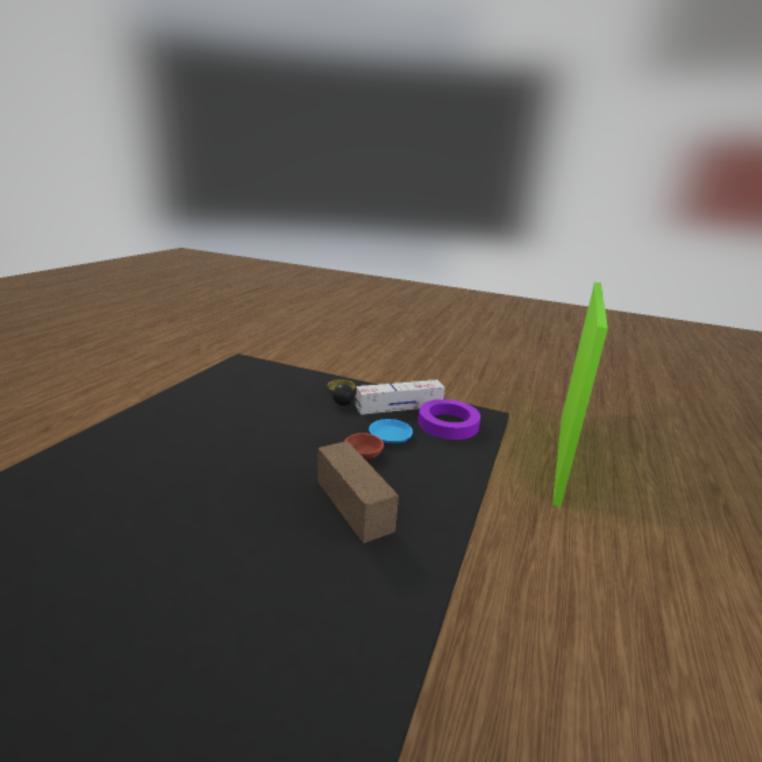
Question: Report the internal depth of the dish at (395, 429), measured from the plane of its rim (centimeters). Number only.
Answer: 0.9

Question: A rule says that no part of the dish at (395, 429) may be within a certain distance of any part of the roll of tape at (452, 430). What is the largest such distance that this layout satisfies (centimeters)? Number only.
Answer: 2.8

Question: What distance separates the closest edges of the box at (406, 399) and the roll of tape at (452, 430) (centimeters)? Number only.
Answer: 1.2

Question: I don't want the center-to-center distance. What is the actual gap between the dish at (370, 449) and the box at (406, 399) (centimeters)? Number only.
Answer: 10.1

